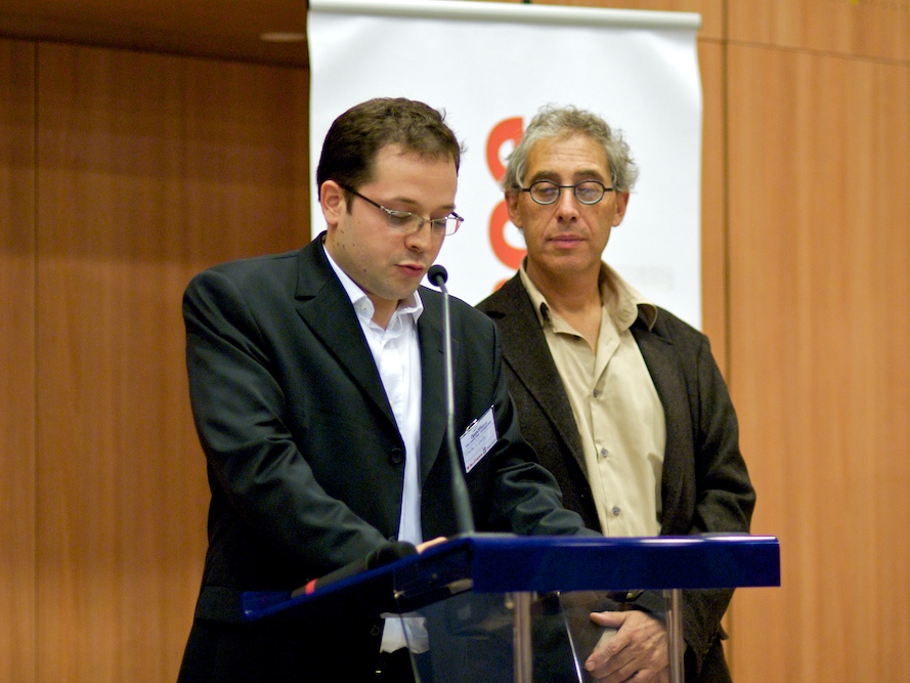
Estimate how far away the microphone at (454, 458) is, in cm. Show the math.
Edges: (435, 264), (466, 535)
True span across the view ≈ 32.0 cm
Span in the image = √((466 − 435)² + (535 − 264)²) = 273 px
Focal length ≈ 3590 px
Depth = focal length × true span / span in the image = 3590 × 32.0 / 273 = 420.8 cm
